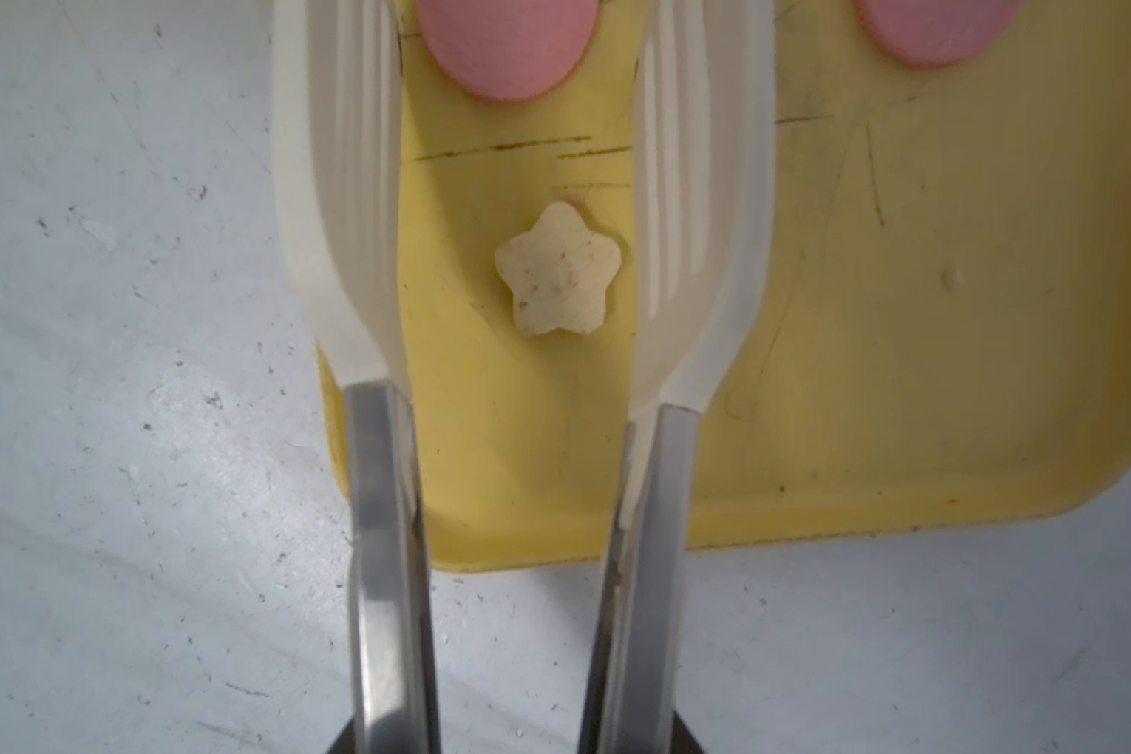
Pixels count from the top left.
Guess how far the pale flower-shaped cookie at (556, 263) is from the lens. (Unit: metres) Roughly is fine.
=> ~0.12 metres
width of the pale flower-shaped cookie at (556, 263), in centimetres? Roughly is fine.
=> ~3 centimetres
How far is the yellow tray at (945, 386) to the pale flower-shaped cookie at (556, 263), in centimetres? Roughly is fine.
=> ~11 centimetres
